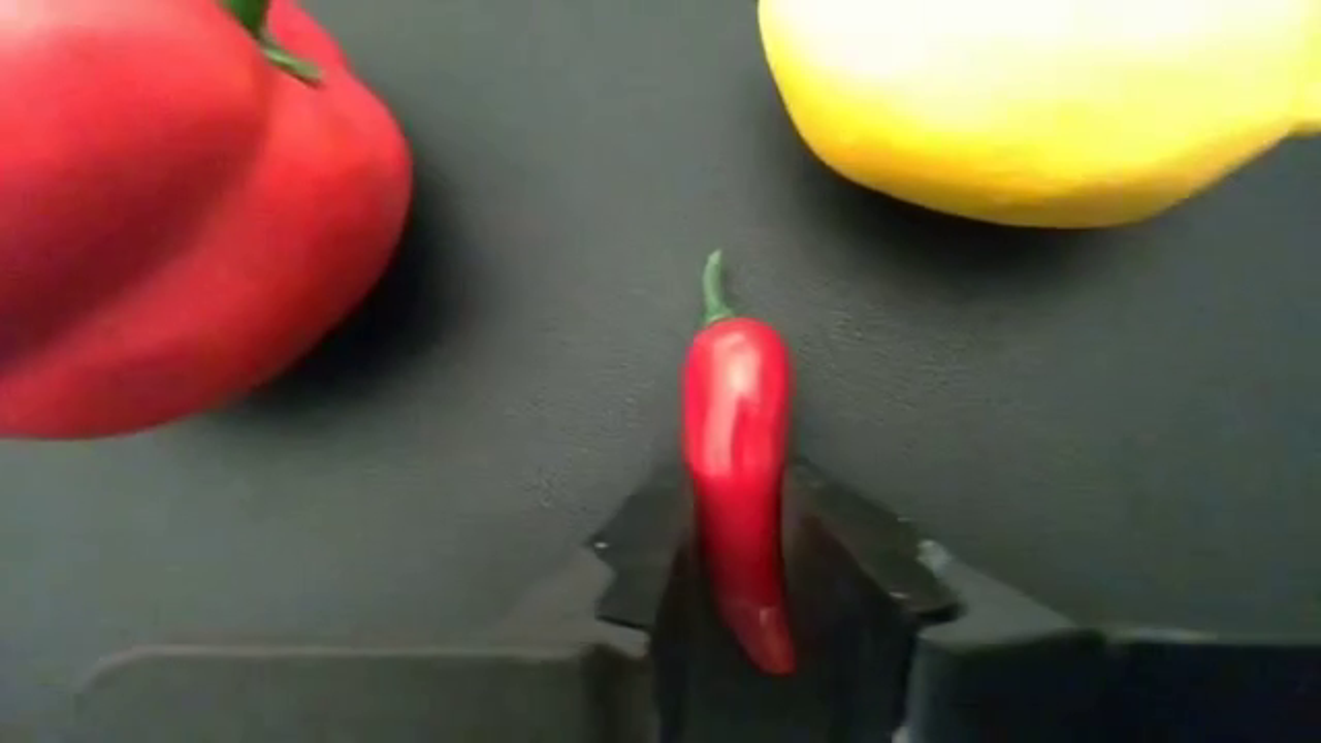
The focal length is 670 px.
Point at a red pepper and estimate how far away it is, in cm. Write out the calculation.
Location: (735, 370)
Edge pixels: (686, 464), (785, 462)
Span in pixels = sqrt((785 - 686)^2 + (464 - 462)^2) = 99 px
Real span: about 1.4 cm
Depth = focal length * real span / span in pixels = 670 * 1.4 / 99 = 9.5 cm
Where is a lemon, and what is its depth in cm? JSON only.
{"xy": [1020, 112], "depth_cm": 7.3}
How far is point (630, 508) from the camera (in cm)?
8.2
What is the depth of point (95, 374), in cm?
8.0
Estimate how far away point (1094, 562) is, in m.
0.10
